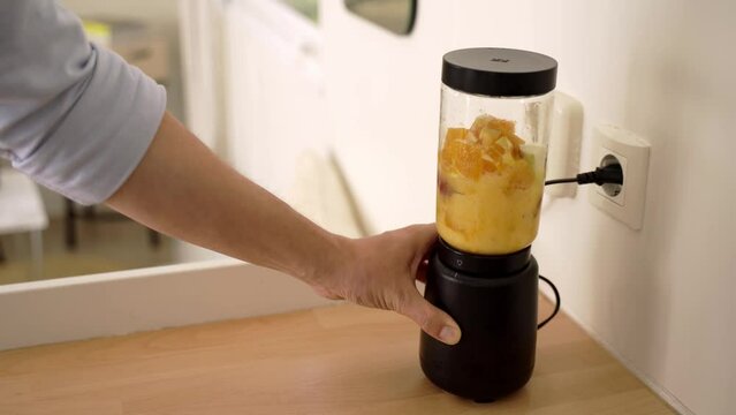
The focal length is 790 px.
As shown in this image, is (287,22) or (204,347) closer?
(204,347)

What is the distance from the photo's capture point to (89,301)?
94 centimetres

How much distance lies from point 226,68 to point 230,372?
2256mm

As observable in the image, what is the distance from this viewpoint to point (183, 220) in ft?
2.35

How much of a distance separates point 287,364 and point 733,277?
0.47 meters

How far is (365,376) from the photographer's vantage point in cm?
87

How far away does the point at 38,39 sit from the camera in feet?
2.06

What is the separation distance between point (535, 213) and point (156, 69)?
9.47 ft

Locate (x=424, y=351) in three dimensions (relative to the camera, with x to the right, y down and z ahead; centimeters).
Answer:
(6, 15, 83)

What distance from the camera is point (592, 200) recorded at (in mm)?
887

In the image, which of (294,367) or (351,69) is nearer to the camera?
(294,367)

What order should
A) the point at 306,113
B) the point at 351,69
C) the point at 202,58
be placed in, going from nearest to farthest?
the point at 351,69 < the point at 306,113 < the point at 202,58

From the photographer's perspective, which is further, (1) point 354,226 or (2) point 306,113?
(2) point 306,113

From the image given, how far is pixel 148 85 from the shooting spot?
706mm

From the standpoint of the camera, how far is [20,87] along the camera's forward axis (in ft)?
2.04

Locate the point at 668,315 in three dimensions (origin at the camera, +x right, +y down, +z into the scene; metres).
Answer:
(0.30, 0.11, 0.79)

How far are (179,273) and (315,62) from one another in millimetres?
1027

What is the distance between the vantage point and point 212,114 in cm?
308

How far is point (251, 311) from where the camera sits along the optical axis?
1002 mm

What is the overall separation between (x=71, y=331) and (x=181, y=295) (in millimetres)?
133

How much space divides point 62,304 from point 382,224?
0.71 m

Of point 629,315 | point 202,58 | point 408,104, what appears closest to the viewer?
point 629,315

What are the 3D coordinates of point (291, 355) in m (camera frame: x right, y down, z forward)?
(-0.09, 0.17, 0.91)
